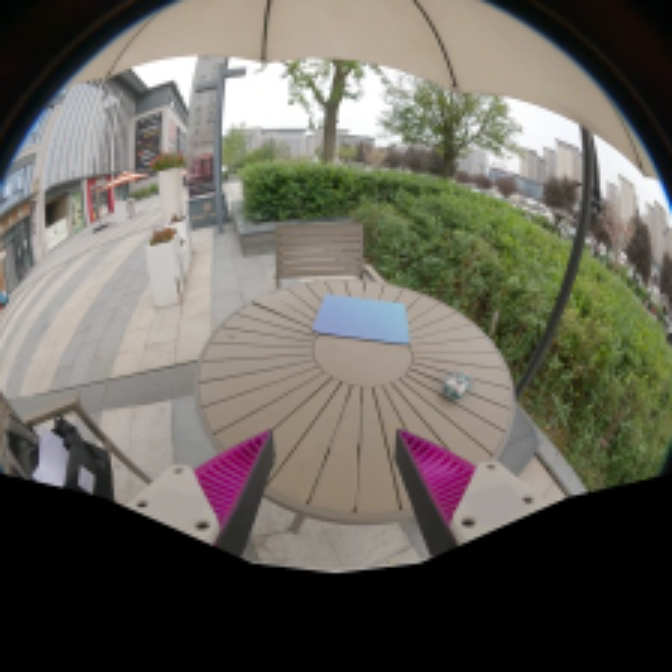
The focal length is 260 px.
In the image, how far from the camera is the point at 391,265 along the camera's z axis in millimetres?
2665

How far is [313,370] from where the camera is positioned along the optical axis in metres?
0.585

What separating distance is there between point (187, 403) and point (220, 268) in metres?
2.100

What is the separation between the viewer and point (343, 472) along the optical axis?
0.390 m

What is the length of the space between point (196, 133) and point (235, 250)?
132.46 inches

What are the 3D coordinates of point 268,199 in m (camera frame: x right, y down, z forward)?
(-0.948, -1.895, 3.244)

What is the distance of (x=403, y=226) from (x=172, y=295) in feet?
8.188

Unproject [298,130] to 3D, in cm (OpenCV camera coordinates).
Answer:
(-82.9, -448.3, 439.6)

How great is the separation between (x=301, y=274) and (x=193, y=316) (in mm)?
1337

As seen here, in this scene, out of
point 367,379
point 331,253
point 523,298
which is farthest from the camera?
point 523,298

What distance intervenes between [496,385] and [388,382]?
286 mm

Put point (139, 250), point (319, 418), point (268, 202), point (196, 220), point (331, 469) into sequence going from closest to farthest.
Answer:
point (331, 469) < point (319, 418) < point (268, 202) < point (139, 250) < point (196, 220)

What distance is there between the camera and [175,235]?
217.7 centimetres

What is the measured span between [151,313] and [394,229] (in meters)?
2.670

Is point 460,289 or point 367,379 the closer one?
point 367,379

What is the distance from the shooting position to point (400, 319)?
766 millimetres

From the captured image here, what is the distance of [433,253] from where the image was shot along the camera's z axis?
96.34 inches

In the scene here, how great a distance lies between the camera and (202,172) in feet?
13.828

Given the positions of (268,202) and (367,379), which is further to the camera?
(268,202)

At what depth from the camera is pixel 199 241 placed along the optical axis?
397.8 centimetres

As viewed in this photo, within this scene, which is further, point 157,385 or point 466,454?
point 157,385

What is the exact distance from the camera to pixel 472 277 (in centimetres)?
193.4

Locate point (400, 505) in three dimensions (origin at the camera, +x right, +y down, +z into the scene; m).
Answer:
(0.100, 0.267, 0.339)
